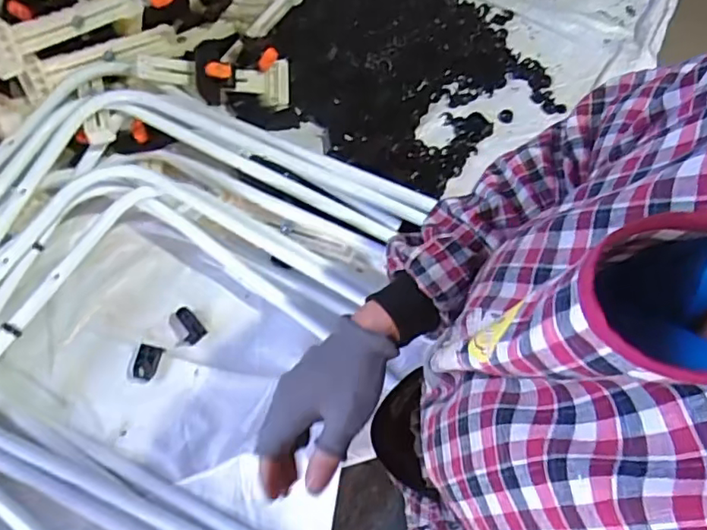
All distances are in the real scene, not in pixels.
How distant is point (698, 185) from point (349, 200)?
1.713ft

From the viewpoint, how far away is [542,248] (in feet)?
0.962

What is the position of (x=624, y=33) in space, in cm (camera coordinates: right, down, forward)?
(45.4, -38.7, 96.4)

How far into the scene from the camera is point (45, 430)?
24.83 inches

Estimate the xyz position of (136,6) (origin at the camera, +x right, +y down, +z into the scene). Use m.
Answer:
(-0.284, -0.340, 0.788)

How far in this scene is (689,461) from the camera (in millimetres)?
185

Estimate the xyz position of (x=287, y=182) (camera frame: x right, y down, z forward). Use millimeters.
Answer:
(-81, -101, 727)

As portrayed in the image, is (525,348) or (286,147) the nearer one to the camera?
(525,348)

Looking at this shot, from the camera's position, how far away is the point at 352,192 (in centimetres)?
72.0

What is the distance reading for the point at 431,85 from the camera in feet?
2.887

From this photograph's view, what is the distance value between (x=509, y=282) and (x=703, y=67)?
16.2 cm

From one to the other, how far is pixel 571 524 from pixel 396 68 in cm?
76.1

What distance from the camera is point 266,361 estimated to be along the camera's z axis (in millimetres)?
694

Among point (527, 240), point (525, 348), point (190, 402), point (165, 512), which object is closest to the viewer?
point (525, 348)

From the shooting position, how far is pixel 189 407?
2.211 ft

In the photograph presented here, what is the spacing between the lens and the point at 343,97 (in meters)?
0.847

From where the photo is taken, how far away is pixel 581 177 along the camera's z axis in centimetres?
41.7

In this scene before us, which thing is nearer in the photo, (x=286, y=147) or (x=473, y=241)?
(x=473, y=241)

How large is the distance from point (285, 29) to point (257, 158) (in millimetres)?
240

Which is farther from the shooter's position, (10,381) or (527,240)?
(10,381)

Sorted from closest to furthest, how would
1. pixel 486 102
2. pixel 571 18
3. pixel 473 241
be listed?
pixel 473 241
pixel 486 102
pixel 571 18

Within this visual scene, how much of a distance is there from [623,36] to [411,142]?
44.1 centimetres

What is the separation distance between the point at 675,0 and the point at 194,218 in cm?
86.2
